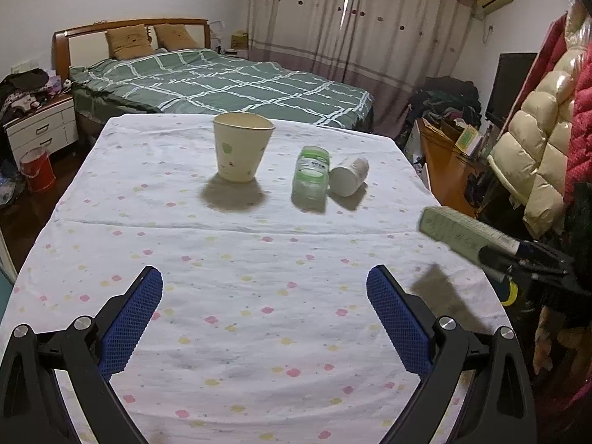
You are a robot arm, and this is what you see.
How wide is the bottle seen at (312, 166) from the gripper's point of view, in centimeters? Roughly 4.5 centimetres
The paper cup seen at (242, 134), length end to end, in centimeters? Roughly 10.2 centimetres
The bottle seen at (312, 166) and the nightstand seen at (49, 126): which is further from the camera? The nightstand
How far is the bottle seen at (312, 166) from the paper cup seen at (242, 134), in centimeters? Roughly 10.3 centimetres
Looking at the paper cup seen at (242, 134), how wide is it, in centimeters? Roughly 6.7 centimetres
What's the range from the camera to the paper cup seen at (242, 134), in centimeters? Roughly 30.9 centimetres
